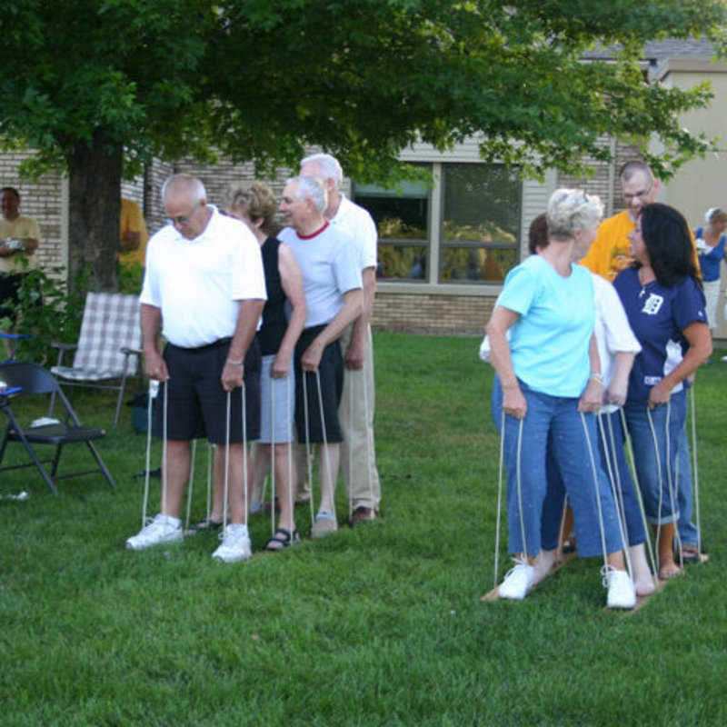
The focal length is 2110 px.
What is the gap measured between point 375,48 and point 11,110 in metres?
4.11

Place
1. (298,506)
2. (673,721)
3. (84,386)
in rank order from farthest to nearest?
(84,386) > (298,506) > (673,721)

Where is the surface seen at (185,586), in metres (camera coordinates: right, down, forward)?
(-0.78, 0.98, 9.25)

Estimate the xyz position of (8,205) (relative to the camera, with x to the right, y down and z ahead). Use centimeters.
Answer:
(-371, -165, 2203)

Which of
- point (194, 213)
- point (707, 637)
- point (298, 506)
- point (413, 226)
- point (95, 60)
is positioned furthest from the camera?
point (413, 226)

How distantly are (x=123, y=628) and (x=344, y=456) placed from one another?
154 inches

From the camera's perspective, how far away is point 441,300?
39207 millimetres

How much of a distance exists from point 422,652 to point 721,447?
9.26 meters

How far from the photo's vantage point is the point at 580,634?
8249 mm

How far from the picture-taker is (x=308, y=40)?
17.2 meters

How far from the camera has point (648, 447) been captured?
9752 millimetres

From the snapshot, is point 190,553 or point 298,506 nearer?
point 190,553

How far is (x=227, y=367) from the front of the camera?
33.7 feet

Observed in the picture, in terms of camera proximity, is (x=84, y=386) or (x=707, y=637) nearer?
(x=707, y=637)

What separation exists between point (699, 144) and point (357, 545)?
391 inches

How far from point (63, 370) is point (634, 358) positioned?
9.87 m

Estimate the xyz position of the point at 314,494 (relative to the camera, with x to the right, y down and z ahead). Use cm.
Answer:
(-30, 82, 1321)

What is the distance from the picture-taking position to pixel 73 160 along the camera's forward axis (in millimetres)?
21114

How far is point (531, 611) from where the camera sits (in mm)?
8712

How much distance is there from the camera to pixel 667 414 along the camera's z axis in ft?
32.0

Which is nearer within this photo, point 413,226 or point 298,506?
point 298,506

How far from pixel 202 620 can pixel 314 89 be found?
1189cm

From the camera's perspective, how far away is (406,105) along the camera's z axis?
63.9 ft
